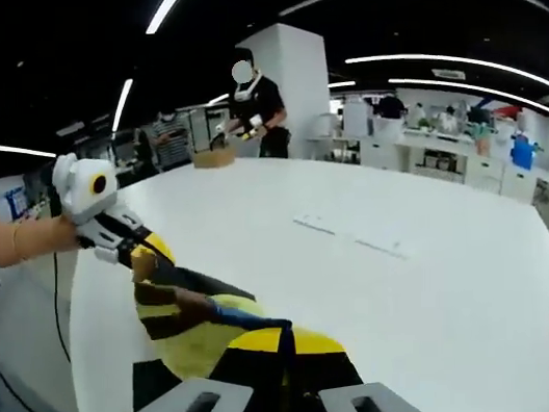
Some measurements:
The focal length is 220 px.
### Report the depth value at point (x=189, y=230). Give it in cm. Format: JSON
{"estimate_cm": 56.7}

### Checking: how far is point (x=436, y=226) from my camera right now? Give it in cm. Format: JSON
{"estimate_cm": 42.0}

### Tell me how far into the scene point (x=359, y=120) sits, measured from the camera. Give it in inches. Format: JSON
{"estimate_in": 85.4}

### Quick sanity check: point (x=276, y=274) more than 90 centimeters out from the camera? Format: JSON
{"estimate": false}

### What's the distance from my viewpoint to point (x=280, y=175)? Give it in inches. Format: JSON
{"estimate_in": 39.4}

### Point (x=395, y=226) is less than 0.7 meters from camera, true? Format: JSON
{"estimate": true}

